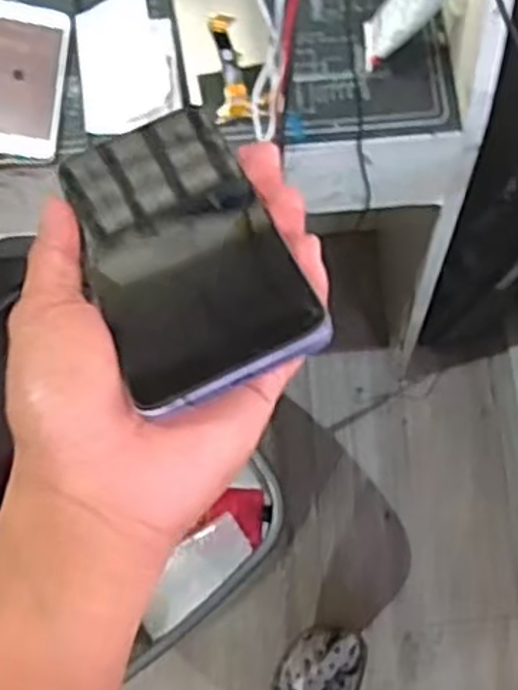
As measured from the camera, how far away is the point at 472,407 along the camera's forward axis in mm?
1360

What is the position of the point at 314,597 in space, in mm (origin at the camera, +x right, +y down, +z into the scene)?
(86, 385, 1315)

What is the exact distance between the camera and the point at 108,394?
30.2 centimetres

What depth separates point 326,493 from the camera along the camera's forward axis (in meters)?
1.362

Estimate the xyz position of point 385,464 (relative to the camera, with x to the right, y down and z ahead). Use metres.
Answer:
(0.204, 0.191, 1.363)

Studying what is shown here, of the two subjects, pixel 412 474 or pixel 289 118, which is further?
pixel 412 474

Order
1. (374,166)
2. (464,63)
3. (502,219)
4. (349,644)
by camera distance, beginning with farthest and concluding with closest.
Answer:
1. (349,644)
2. (502,219)
3. (374,166)
4. (464,63)

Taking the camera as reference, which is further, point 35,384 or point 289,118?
point 289,118

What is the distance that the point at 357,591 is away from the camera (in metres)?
1.316

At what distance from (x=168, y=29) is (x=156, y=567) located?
20.67 inches

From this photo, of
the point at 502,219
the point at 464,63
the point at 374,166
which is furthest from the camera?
the point at 502,219

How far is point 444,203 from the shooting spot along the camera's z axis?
0.779 metres

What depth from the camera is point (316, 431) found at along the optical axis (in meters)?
1.386

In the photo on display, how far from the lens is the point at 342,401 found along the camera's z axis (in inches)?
55.19

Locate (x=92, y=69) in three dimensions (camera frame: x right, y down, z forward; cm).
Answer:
(-13.2, -22.1, 70.0)

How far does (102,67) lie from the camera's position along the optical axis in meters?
0.699

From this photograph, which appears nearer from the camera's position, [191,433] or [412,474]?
[191,433]

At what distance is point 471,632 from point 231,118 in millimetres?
928

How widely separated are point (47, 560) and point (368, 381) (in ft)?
3.766

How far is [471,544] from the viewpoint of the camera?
4.300 feet

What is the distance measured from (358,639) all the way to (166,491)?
3.519 feet

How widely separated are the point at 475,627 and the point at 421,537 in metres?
0.156

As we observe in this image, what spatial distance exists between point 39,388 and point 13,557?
0.057 metres
